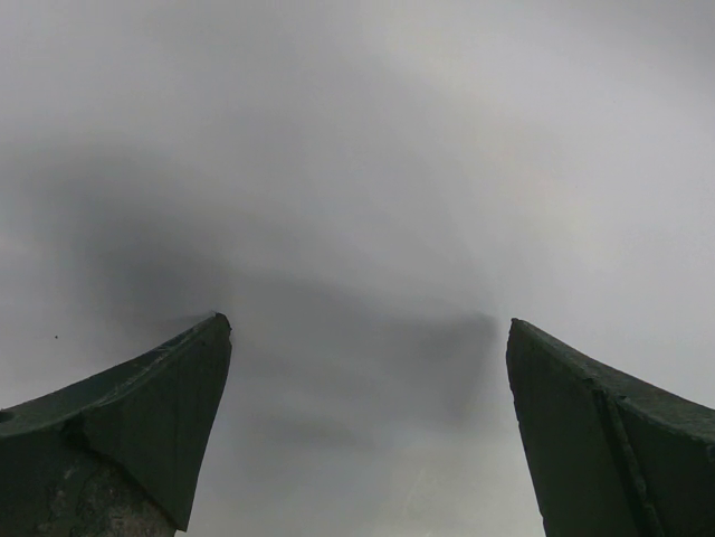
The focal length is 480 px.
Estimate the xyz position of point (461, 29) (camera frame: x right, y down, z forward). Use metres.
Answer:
(0.033, -0.075, 0.151)

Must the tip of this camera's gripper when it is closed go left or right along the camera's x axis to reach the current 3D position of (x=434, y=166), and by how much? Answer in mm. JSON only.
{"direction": "right", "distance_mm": 21}

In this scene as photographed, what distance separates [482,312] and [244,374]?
0.079m

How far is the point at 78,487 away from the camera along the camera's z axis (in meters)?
0.073

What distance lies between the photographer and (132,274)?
149 mm

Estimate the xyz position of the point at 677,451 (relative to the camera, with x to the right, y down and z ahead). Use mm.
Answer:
(45, 26, 66)

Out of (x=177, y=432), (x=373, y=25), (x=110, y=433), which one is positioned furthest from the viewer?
(x=373, y=25)

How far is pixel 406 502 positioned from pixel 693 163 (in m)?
0.150

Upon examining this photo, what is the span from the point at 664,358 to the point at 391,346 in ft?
0.311

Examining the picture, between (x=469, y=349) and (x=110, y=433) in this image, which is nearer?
(x=110, y=433)

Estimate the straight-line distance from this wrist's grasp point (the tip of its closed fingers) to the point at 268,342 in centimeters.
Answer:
3.1

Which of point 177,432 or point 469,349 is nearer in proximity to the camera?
point 177,432

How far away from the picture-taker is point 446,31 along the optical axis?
0.151 metres

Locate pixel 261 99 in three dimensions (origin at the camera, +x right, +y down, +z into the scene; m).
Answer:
(-0.029, -0.052, 0.148)

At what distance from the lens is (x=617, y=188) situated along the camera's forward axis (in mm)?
158

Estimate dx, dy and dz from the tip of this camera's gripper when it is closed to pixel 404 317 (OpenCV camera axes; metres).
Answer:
(0.012, -0.003, 0.006)

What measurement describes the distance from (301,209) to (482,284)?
63 mm

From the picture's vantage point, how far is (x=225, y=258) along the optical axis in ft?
0.494

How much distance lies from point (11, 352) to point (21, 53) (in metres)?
0.089

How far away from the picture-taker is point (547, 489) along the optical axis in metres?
0.114

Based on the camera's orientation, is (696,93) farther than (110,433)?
Yes

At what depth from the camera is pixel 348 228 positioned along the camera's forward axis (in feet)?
0.500

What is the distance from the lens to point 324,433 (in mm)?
155

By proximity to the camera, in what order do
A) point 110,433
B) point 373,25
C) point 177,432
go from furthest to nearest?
point 373,25, point 177,432, point 110,433

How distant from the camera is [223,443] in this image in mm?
153

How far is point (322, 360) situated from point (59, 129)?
0.105 m

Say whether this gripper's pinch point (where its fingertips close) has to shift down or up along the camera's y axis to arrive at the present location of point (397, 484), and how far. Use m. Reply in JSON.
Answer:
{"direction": "down", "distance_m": 0.052}
